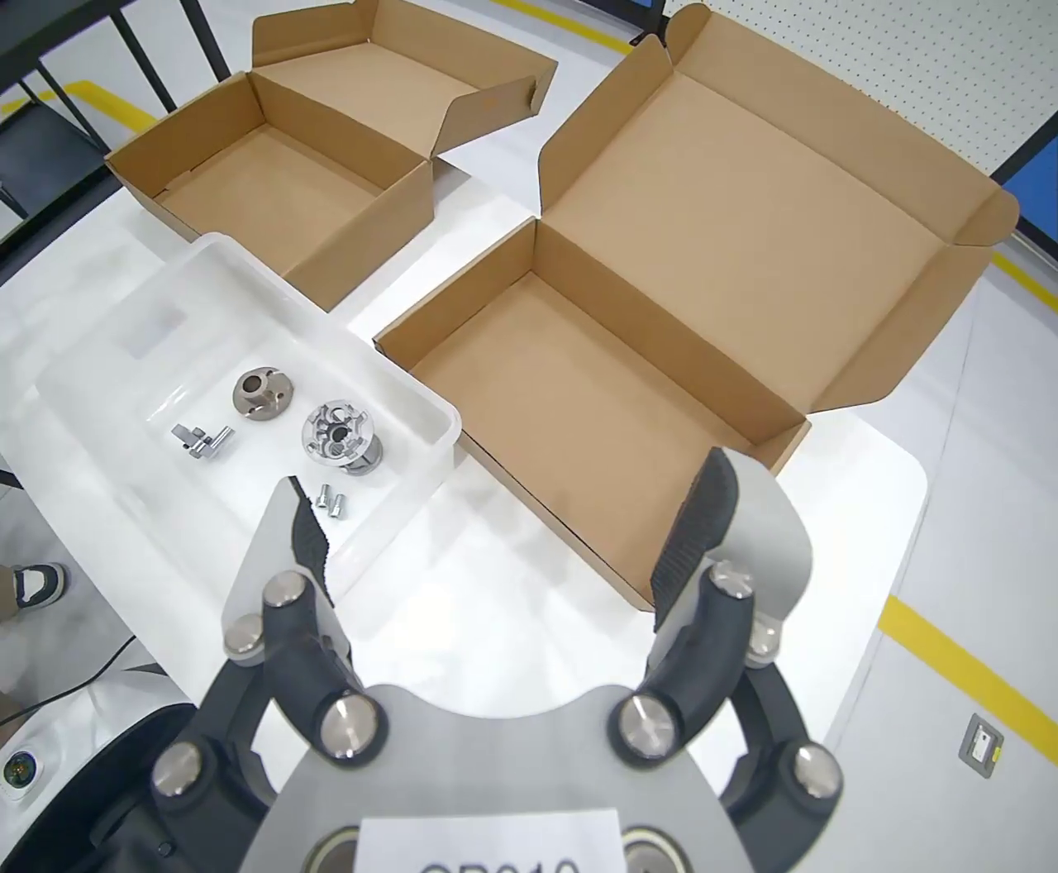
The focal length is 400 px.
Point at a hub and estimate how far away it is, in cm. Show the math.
Pixel: (263, 390)
Edges: (263, 368), (263, 421)
Apparent size = 421 - 368 = 53 px
Actual size ≈ 5.1 cm
Distance from the camera = focal length · actual size / apparent size = 400 · 5.1 / 53 = 38.5 cm
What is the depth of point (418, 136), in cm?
44.0
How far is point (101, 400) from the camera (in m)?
0.334
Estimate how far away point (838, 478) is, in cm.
38.7
